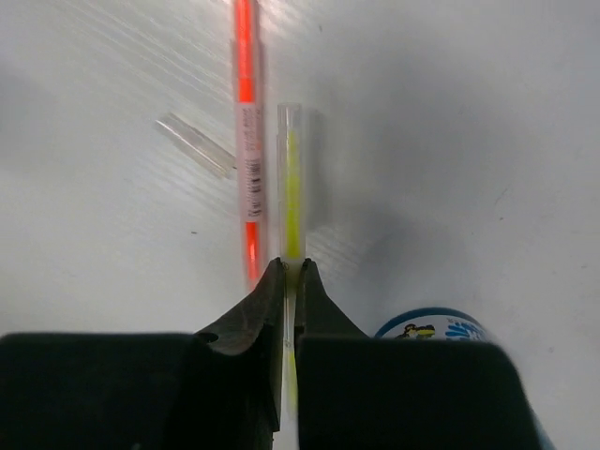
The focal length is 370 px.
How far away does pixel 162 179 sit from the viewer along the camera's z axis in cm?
15.5

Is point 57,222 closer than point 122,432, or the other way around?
point 122,432

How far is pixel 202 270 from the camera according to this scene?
17.4 cm

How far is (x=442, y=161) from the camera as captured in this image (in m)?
0.152

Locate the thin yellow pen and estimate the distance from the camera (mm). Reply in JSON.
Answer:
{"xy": [292, 178], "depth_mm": 154}

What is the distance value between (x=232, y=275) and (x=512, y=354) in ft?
0.507

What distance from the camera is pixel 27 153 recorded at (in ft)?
0.492

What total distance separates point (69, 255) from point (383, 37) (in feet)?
0.544

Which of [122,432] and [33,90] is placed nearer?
[122,432]

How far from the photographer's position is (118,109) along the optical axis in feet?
0.469

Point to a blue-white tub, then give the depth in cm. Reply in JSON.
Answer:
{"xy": [433, 323], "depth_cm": 17.2}

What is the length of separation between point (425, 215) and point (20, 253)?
0.187 m

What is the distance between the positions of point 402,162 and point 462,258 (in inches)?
2.22

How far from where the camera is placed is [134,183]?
0.510 feet

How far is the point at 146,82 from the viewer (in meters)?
0.139

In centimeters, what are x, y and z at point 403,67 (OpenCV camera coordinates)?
(3.6, -5.8, 13.7)

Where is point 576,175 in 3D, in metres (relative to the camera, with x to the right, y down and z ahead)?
(0.114, -0.020, 0.154)

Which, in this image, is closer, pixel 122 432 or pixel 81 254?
pixel 122 432

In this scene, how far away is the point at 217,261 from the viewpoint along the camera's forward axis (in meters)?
0.172

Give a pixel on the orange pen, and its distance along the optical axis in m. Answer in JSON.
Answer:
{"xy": [247, 122], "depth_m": 0.141}
